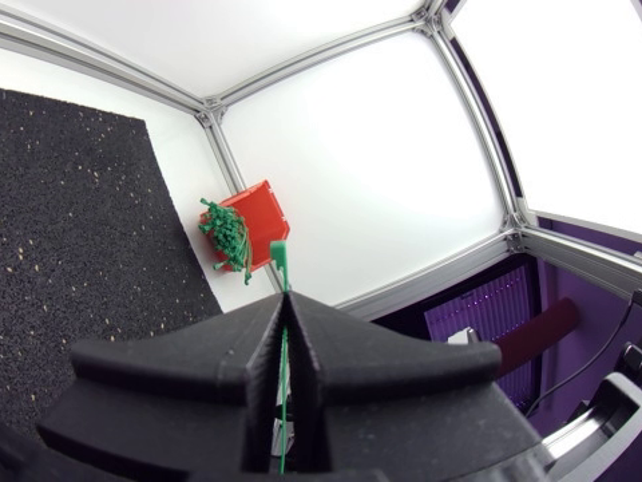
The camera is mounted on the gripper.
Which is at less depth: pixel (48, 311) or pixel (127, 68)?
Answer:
Pixel (48, 311) is the nearer one.
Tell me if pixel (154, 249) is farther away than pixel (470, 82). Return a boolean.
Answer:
False
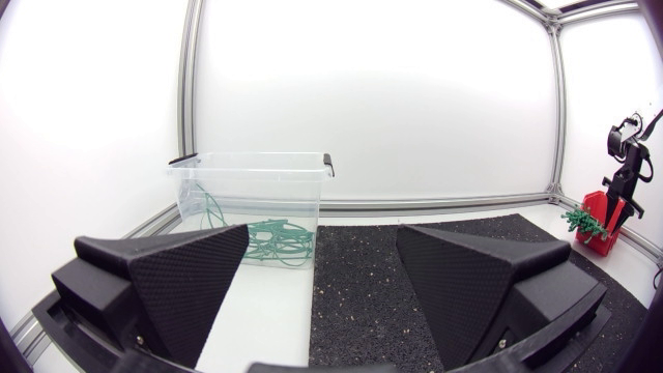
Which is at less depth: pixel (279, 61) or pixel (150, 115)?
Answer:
Pixel (150, 115) is the nearer one.
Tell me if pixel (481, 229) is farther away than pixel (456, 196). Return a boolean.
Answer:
False
